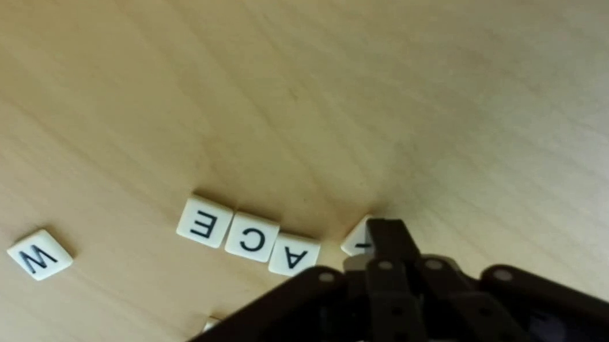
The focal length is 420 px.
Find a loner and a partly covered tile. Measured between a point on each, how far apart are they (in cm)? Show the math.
Loner: at (39, 254), depth ≈ 17.4 cm
Partly covered tile: at (358, 238), depth ≈ 17.6 cm
Difference in the image plane ≈ 13.1 cm
Depth difference = 17.6 - 17.4 = 0.2 cm
Total distance = √(difference in the image plane² + depth difference²) = √(13.1² + 0.2²) = 13.1 cm
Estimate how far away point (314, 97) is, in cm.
15.0
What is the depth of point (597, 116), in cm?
15.3
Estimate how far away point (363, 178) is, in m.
0.164
